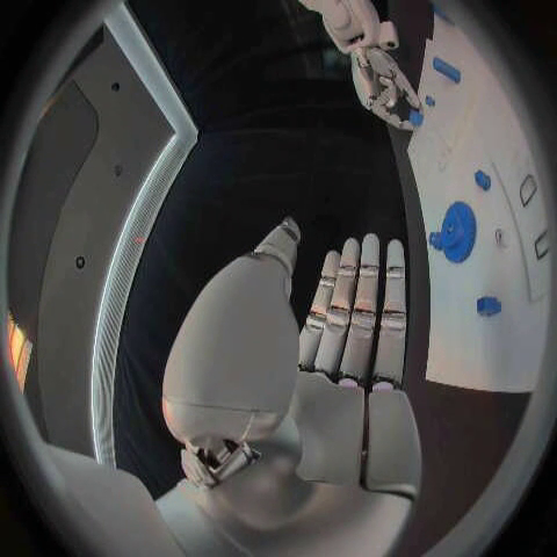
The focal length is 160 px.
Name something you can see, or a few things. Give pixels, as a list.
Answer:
- wheel [455, 228]

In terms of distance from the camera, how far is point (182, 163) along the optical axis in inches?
45.45

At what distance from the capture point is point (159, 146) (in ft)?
3.236

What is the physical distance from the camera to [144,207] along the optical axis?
3.114ft

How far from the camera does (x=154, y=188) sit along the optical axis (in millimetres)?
1000

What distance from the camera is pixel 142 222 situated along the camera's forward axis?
94.0 cm
